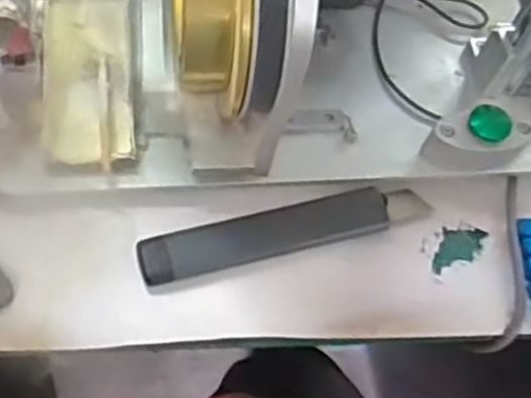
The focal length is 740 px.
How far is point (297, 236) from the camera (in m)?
0.414
